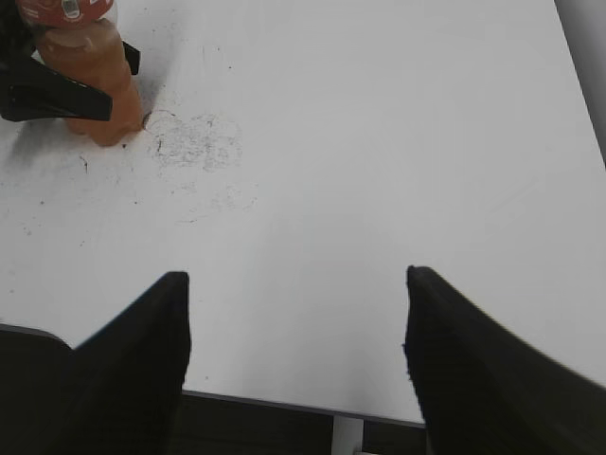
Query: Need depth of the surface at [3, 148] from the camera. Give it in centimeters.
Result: 37.4cm
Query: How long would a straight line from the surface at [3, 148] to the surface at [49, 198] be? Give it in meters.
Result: 0.066m
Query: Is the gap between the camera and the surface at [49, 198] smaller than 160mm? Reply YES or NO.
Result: NO
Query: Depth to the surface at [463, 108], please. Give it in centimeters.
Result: 44.2cm
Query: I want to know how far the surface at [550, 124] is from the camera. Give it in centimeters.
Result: 44.0cm
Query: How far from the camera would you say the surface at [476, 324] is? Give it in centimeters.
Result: 8.9cm
